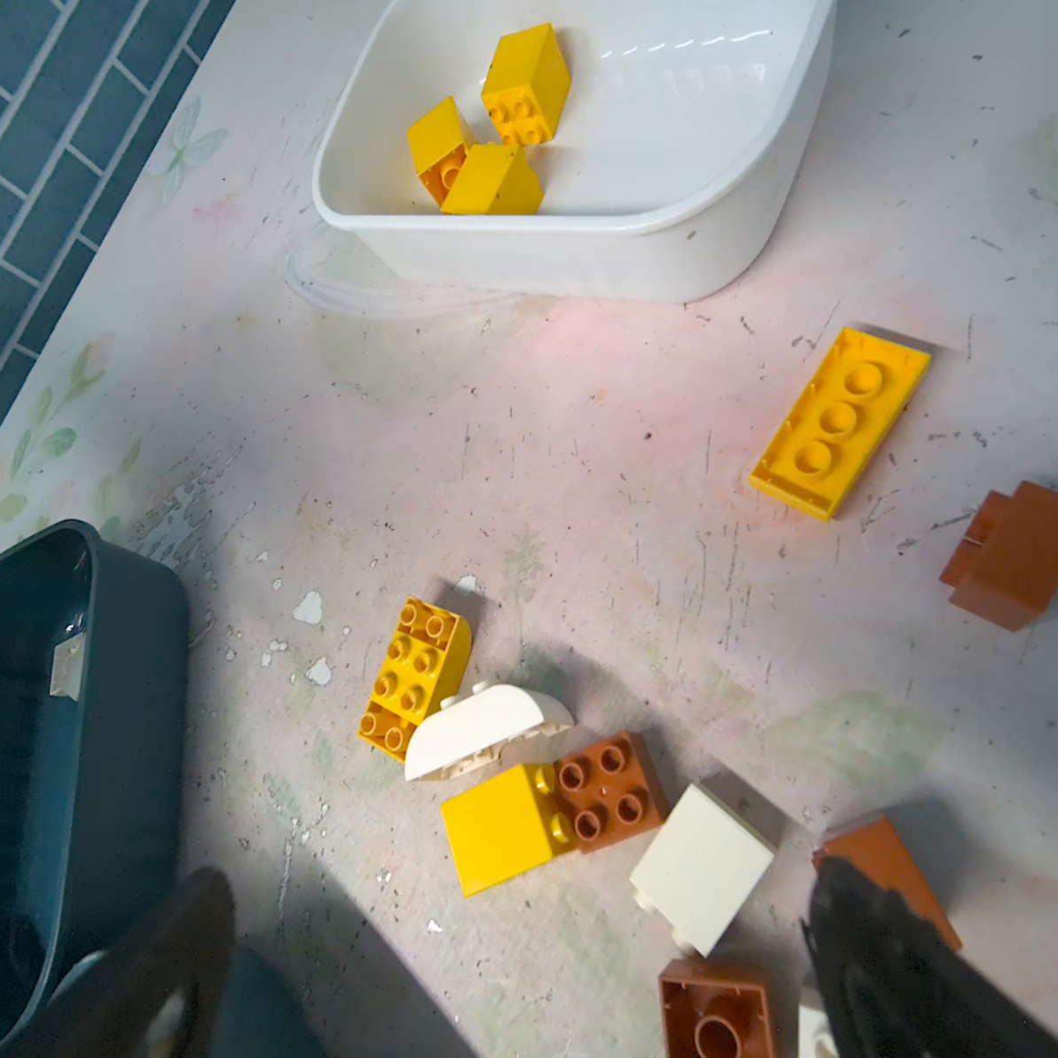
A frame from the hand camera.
the yellow lego at (822, 450) length estimate:
6.8 cm.
depth to the white container at (668, 163):
29.7 cm.
the yellow lego at (822, 450) distance to camera:
22.1 cm.
